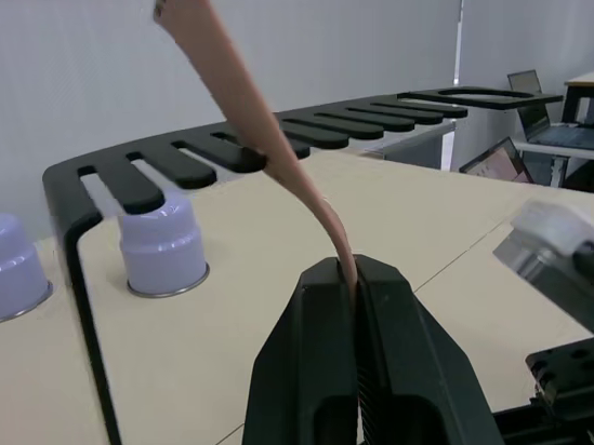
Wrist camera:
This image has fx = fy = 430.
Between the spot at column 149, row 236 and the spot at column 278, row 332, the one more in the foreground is the spot at column 278, row 332.
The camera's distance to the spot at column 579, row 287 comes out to 12.3 cm.
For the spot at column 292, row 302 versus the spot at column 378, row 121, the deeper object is the spot at column 378, row 121.
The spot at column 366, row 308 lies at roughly 7.2 cm from the camera.
